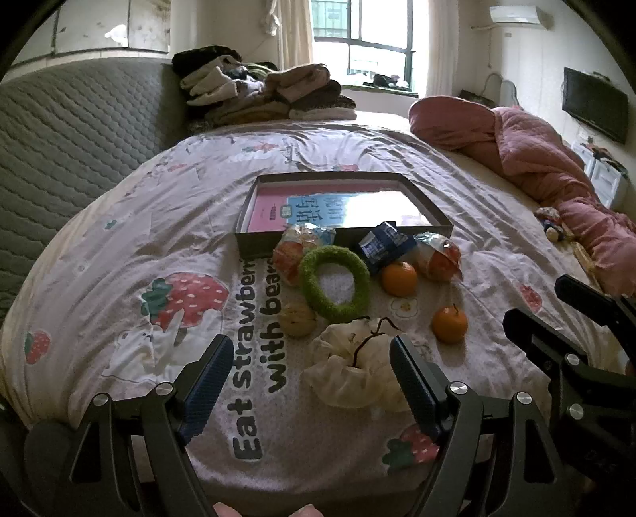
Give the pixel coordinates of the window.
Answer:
(366,39)

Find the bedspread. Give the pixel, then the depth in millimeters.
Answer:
[119, 247], 317 millimeters

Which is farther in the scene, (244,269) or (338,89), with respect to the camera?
(338,89)

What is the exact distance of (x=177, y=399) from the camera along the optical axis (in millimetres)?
62

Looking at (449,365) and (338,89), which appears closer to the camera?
(449,365)

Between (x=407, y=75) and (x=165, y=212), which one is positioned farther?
(x=407, y=75)

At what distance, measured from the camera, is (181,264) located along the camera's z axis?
29.6 cm

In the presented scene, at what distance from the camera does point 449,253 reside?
0.244 meters

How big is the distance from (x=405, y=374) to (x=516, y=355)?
0.210 metres

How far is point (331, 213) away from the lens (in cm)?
39.2

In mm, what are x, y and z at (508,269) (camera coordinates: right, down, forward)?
(291, 11, 293)

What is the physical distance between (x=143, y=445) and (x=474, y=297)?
0.384 meters

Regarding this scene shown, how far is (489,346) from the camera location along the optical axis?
204 millimetres

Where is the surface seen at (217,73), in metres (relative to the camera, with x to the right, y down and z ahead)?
(-0.546, -1.036, 0.999)

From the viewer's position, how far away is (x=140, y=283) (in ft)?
0.836

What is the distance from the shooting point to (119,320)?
214 millimetres

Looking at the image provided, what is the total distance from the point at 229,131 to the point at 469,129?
0.991 meters

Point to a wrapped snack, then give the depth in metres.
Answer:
[294, 249], 0.254 metres

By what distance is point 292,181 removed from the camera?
1.588 ft

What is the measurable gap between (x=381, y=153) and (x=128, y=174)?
91.4 cm
